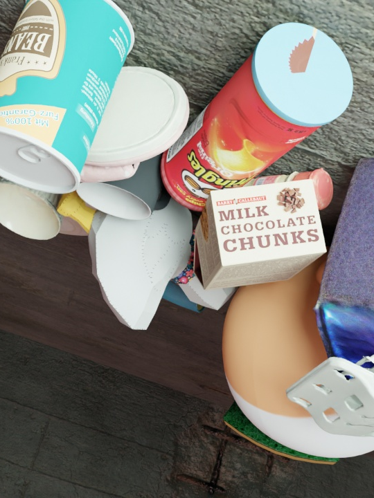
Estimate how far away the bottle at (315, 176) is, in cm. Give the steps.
Edges: (250, 179), (328, 205)
Physical size across the view ≈ 9.0 cm
Size in pixels = sqrt((328 - 250)^2 + (205 - 179)^2) = 82 px
Focal length ≈ 640 px
Depth = focal length * physical size / size in pixels = 640 * 9.0 / 82 = 70.2 cm
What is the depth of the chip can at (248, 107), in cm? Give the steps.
Edges: (331, 38), (188, 208)
Physical size across the view ≈ 19.6 cm
Size in pixels = sqrt((331 - 188)^2 + (208 - 38)^2) = 222 px
Depth = focal length * physical size / size in pixels = 640 * 19.6 / 222 = 56.5 cm
